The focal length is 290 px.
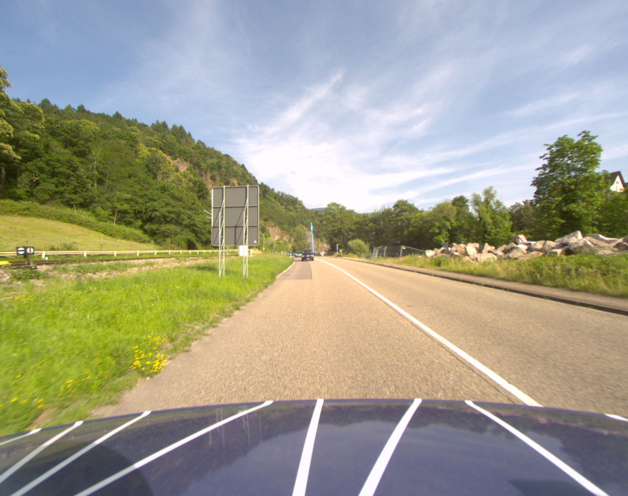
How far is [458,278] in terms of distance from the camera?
14445mm

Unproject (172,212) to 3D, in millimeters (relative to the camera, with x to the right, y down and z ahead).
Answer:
(-31610, -7975, 65919)

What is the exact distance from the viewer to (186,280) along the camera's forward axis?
12696 millimetres

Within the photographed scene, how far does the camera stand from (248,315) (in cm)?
785

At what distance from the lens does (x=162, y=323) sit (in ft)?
19.1

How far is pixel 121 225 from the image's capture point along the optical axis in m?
54.0

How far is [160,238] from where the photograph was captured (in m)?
56.2

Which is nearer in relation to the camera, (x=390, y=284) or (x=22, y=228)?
(x=390, y=284)

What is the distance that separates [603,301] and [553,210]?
3749 centimetres

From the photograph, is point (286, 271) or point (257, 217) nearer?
point (257, 217)

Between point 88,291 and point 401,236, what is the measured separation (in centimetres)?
5912

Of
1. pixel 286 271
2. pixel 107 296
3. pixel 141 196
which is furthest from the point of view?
pixel 141 196

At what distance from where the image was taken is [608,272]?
8.69 meters

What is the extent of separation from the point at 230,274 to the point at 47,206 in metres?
53.0

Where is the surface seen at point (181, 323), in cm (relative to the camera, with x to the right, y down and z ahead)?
(-271, 156, 597)

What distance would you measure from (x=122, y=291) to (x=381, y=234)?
70.8 meters

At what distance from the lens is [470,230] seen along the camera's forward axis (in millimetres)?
46498

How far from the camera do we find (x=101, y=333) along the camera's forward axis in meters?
5.00

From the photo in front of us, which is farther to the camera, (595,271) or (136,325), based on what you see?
(595,271)

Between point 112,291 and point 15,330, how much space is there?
3.61 metres

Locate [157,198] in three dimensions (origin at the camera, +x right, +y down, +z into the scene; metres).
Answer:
(-29.67, -9.39, 56.16)

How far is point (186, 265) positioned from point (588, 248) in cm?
2434

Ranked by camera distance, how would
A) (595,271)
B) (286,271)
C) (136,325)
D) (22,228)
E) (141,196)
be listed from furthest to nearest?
1. (141,196)
2. (22,228)
3. (286,271)
4. (595,271)
5. (136,325)
